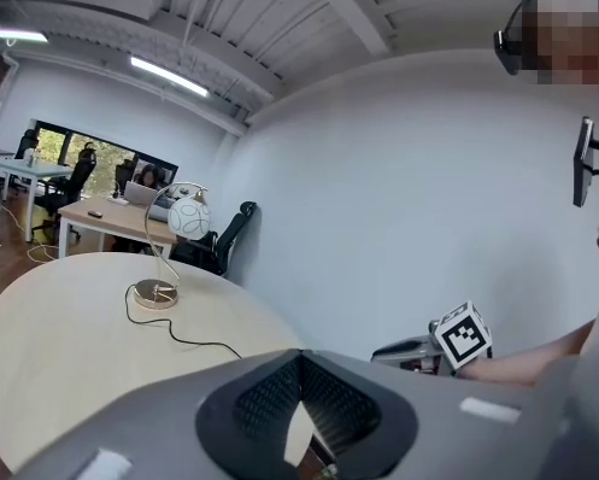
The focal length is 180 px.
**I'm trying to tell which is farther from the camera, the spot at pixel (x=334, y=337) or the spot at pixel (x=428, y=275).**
Probably the spot at pixel (x=334, y=337).

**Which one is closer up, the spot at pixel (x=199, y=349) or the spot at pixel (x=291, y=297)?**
The spot at pixel (x=199, y=349) is closest.

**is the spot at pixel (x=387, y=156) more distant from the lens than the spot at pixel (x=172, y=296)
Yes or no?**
yes

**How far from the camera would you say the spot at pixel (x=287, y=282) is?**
Approximately 1.254 meters.

